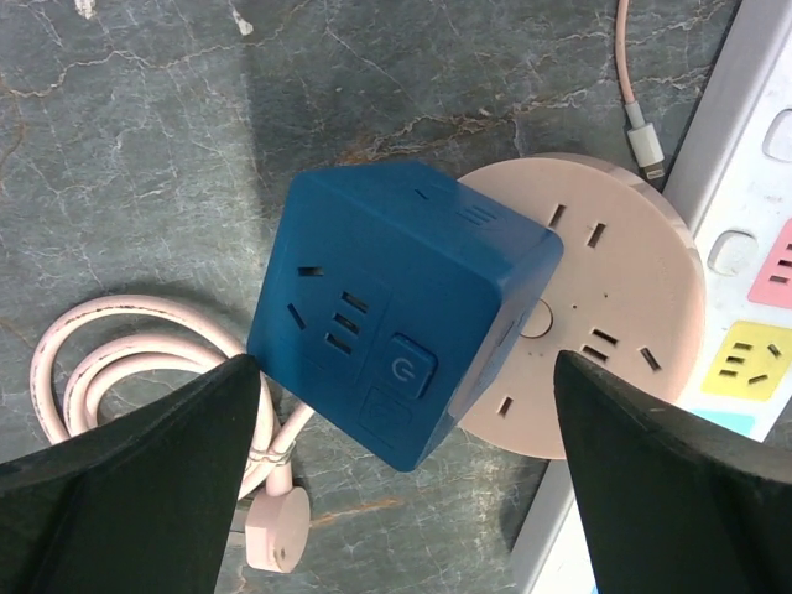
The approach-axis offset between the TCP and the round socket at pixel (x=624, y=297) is 2.2 cm.
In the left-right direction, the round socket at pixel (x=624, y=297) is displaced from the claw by 6.6 cm to the right.
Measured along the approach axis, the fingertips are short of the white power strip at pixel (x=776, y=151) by 6.7 cm.
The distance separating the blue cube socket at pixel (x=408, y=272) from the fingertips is 3.8 cm.
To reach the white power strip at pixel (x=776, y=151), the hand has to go right.
